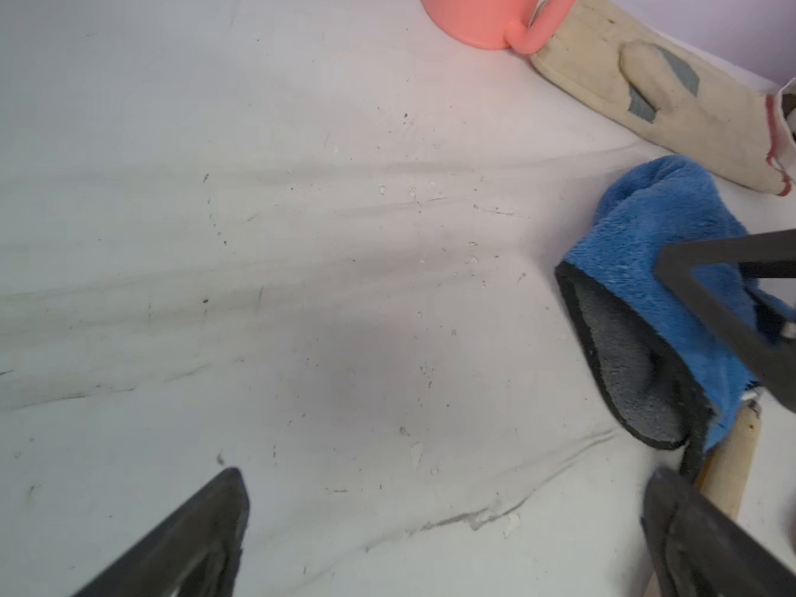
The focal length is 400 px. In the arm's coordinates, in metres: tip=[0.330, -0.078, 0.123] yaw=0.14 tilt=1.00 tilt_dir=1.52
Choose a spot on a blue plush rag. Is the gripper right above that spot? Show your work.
Blue plush rag: pixel (665, 206)
Spot straight below the gripper: (392, 496)
Offset right in the picture ≈ 0.133 m
Offset up in the picture ≈ 0.132 m
Picture right, in the arm's axes = (cos(yaw), sin(yaw)) = (cos(0.14), sin(0.14)) = (0.990, 0.140)
Picture up, in the arm's axes = (-sin(yaw), cos(yaw)) = (-0.140, 0.990)
Move = offset right * picture right + offset up * picture up = 0.133 * (0.990, 0.140) + 0.132 * (-0.140, 0.990) = (0.113, 0.149) m
New position = tip + move = (0.330, -0.078) + (0.113, 0.149) = (0.443, 0.071) m
Length of the move = sqrt(0.113^2 + 0.149^2) = 0.187 m
Lined up (within 0.02 m)? 0.187 >= 0.02, so no
